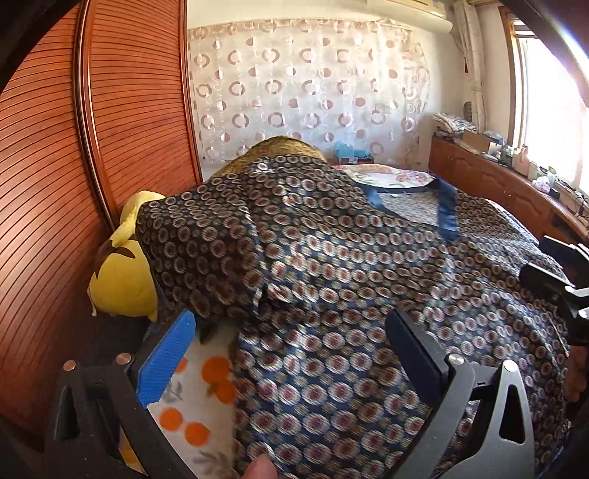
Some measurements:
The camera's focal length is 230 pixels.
If you measured from the camera, would the blue V-neck collar near (447,214) or the wooden slatted wardrobe near (110,129) be closer? -> the blue V-neck collar
Need the farther of the dark blue shirt near (331,265) and the yellow plush toy near (122,273) from the camera. -> the yellow plush toy
what is distance of the spot at pixel (242,419) to the camera -> about 118 mm
Say how far the spot at pixel (215,188) is from the blue V-neck collar near (447,214). -> about 395 mm
What's the distance from my viewpoint to the spot at pixel (292,356)? -> about 159 mm
